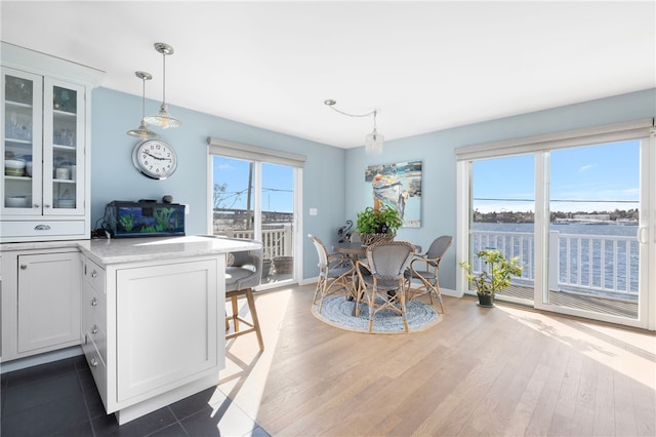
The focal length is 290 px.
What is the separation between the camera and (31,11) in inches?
71.6

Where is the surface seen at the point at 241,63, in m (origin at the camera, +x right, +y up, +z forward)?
(-0.71, 1.28, 2.42)

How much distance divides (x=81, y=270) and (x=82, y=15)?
5.78ft

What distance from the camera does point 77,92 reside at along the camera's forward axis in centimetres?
244

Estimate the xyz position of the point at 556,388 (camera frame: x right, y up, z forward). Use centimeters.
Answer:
(149, -111, 192)

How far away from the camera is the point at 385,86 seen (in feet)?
9.32

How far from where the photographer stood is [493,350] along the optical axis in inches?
97.1

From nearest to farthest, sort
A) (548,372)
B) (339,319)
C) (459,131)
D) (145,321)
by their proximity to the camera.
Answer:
1. (145,321)
2. (548,372)
3. (339,319)
4. (459,131)

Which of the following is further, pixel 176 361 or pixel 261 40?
pixel 261 40

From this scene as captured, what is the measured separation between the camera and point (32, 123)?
225 centimetres

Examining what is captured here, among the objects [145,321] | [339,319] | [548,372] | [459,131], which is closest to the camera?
[145,321]

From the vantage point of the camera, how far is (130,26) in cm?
195

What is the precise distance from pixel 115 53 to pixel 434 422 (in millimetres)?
3349

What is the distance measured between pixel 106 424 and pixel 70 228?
5.26 feet

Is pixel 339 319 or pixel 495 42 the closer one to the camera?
pixel 495 42

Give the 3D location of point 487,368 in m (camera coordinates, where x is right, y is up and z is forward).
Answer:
(1.17, -1.11, 2.16)

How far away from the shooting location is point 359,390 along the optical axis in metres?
1.90

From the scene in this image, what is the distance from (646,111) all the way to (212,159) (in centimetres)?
470

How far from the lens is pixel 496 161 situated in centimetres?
405

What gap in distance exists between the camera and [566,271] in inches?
150

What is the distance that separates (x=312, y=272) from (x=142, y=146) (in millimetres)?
3011

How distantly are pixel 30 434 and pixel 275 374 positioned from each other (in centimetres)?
130
